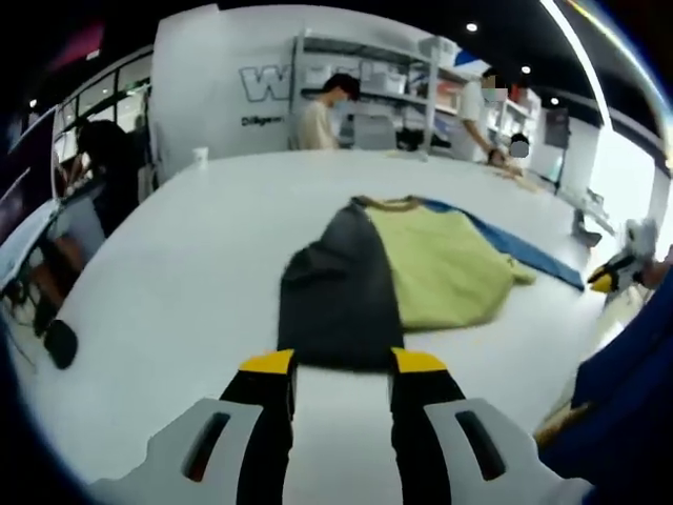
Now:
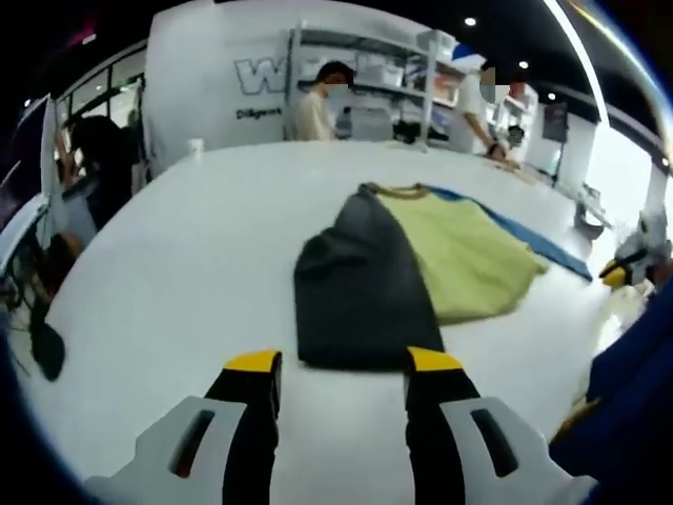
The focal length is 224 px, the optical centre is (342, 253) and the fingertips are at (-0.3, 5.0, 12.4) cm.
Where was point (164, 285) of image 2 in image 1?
[169, 290]
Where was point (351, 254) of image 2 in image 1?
[330, 267]
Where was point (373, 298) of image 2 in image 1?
[348, 308]
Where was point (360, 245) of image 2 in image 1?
[340, 259]
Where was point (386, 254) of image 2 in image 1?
[364, 268]
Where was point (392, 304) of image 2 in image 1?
[366, 315]
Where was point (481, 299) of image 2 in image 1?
[452, 312]
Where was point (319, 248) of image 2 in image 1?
[304, 261]
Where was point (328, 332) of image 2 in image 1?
[309, 340]
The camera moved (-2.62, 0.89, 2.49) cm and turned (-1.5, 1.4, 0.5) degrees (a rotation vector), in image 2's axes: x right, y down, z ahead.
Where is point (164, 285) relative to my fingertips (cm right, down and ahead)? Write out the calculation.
In image 1: (169, 290)
Lens distortion: too large to triangulate
Depth ≈ 18.9 cm
Right of the camera ≈ -19.7 cm
Down from the camera ≈ 3.6 cm
Offset = (right, down, depth) − fingertips = (-19.7, 3.6, 18.9) − (-0.3, 5.0, 12.4) = (-19.4, -1.4, 6.5) cm
Between the fingers? no
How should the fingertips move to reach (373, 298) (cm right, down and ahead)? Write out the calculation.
In image 1: (348, 308)
Lens distortion: small
Corrected for the turn = (348, 308) rotated by (1.5, -1.4, -0.5) degrees = (343, 302)
Disparity in x = 343 − 373 = -30 px
Pixels from centre = 343 − 342 = 1 px
Depth = (focal length × move right − pixels from centre × move ahead) ÷ disparity = (224 × (-2.62) − 1 × 2.49) ÷ (-30) = (-586.88 − 2.49) ÷ (-30) = -589.37 ÷ (-30) = 19.6 cm
Right of the camera = (x − centre x) × depth ÷ focal length = (373 − 342) × 19.6 ÷ 224 = 2.7 cm
Down from the camera = (y − centre y) × depth ÷ focal length = (298 − 253) × 19.6 ÷ 224 = 3.9 cm
Offset = (right, down, depth) − fingertips = (2.7, 3.9, 19.6) − (-0.3, 5.0, 12.4) = (3.0, -1.1, 7.2) cm
Between the fingers? no
